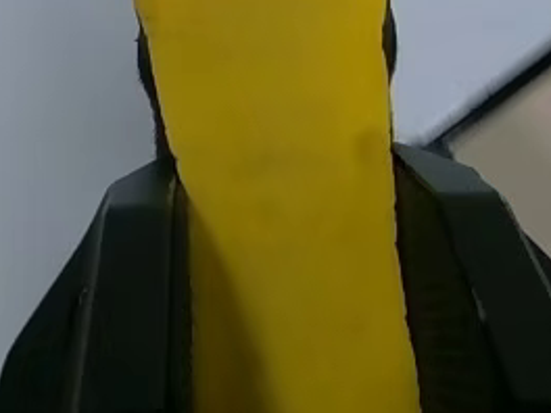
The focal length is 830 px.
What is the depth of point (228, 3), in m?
0.092
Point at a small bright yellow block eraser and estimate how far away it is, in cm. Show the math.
Pixel: (259, 19)
Endpoints: (188, 210), (394, 192)
Apparent size = √((394 - 188)² + (210 - 192)²) = 207 px
Real size ≈ 2.2 cm
Distance from the camera = focal length × real size / apparent size = 830 × 2.2 / 207 = 8.8 cm
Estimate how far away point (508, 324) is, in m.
0.066
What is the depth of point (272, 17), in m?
0.091
